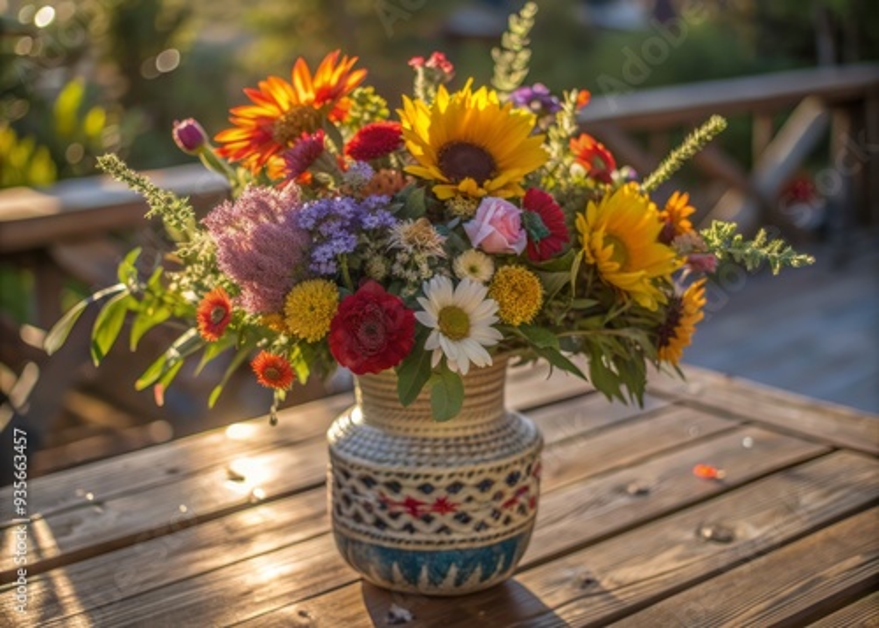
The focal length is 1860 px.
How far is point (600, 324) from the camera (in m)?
1.59
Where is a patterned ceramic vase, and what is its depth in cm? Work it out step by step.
Pixel: (433, 486)
Edges: (334, 535), (538, 433)
Span in the image = √((538 - 334)² + (535 - 433)²) = 228 px
Actual span ≈ 20.0 cm
Distance = focal length × actual span / span in the image = 1860 × 20.0 / 228 = 163.2 cm
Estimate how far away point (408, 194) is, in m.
1.55
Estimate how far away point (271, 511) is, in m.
1.87
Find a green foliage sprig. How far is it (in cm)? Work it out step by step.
Pixel: (751, 248)
Edges: (700, 233), (813, 262)
Span in the image = √((813 - 700)² + (262 - 233)²) = 117 px
Actual span ≈ 9.7 cm
Distance = focal length × actual span / span in the image = 1860 × 9.7 / 117 = 154.2 cm
